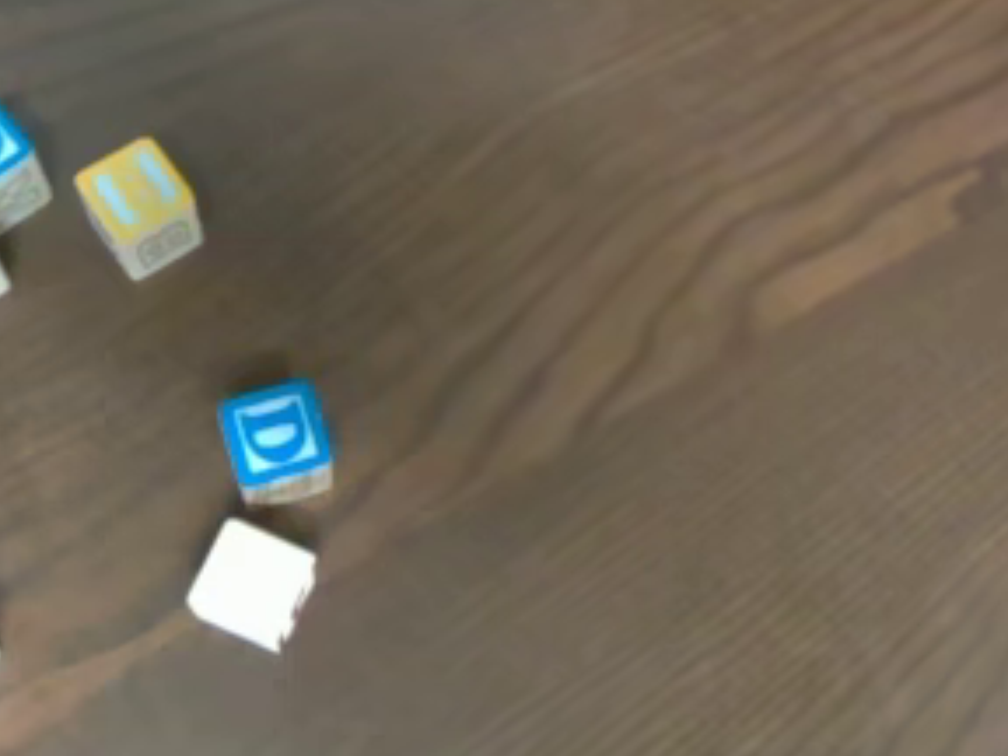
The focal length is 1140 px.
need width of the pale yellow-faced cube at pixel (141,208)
3 centimetres
